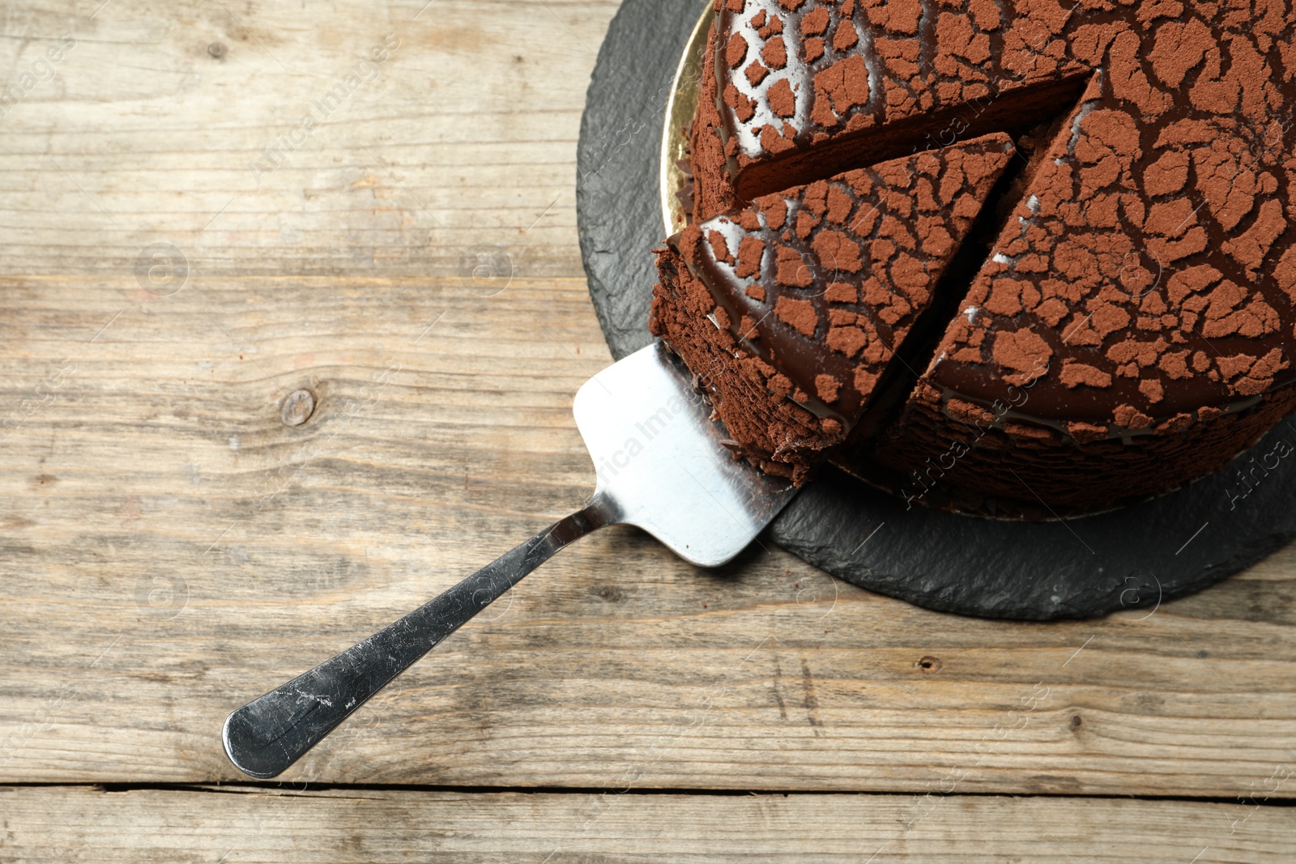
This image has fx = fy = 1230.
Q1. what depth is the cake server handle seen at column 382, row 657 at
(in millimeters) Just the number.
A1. 324

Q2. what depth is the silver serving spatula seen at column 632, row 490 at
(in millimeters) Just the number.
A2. 347

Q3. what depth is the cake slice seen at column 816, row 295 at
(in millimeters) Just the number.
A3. 298

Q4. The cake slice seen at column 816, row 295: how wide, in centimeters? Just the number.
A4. 5.3

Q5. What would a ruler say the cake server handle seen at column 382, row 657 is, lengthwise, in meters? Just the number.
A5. 0.119

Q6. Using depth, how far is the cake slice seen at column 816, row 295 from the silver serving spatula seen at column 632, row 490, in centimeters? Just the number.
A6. 8.3

